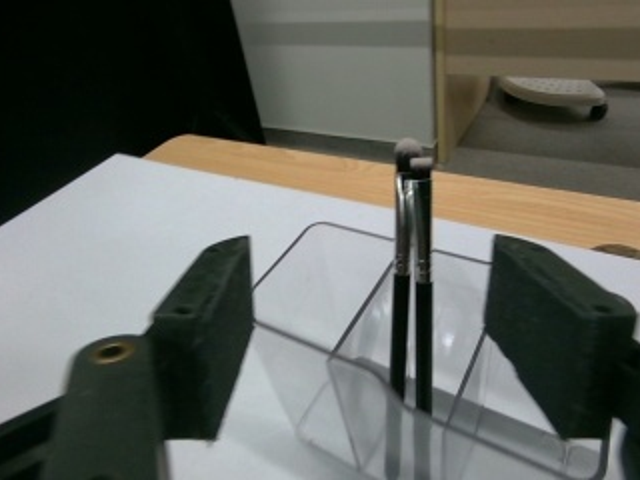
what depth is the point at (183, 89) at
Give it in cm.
Estimated at 147.8 cm.

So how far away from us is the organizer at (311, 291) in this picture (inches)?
7.9 in.

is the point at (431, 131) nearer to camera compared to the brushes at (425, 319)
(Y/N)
N.

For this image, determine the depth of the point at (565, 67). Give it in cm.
The camera is 114.7 cm from the point at (565, 67).

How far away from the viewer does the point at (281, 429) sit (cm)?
Roughly 23.4 cm from the viewpoint.

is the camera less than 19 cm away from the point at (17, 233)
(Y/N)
N.

